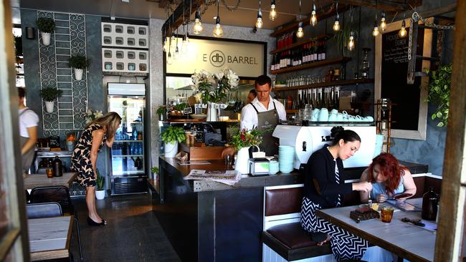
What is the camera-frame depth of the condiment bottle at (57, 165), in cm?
406.8
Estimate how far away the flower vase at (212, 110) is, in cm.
486.7
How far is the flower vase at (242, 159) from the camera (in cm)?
314.6
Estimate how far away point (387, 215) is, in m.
2.393
